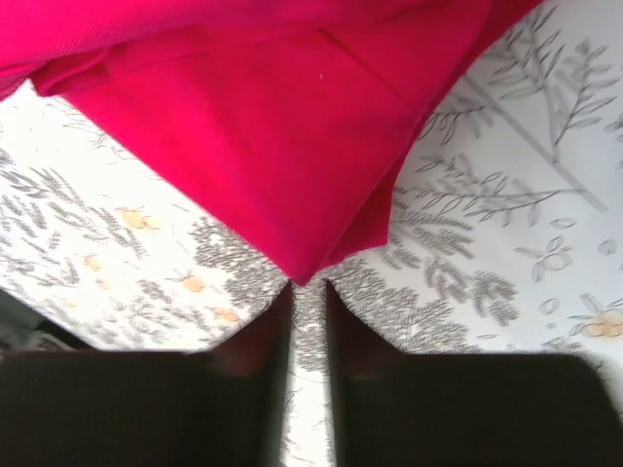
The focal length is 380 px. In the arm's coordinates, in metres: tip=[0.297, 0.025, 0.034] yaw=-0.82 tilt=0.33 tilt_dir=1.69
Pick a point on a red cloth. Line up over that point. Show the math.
Red cloth: at (282, 111)
Going straight down, the gripper lands at: (315, 268)
Error right in the image ≈ -0.009 m
Error up in the image ≈ 0.066 m
Image right, in the arm's axes = (cos(yaw), sin(yaw)) = (cos(-0.82), sin(-0.82)) = (0.682, -0.731)
Image up, in the arm's axes = (-sin(yaw), cos(yaw)) = (0.731, 0.682)
Move = error right · image right + error up · image up = -0.009 · (0.682, -0.731) + 0.066 · (0.731, 0.682) = (0.042, 0.052) m
Goal = tip + move = (0.297, 0.025) + (0.042, 0.052) = (0.339, 0.077) m
Length of the move = √(0.042² + 0.052²) = 0.067 m
Lined up to begin with (within 0.02 m)? 0.067 ≥ 0.02, so no
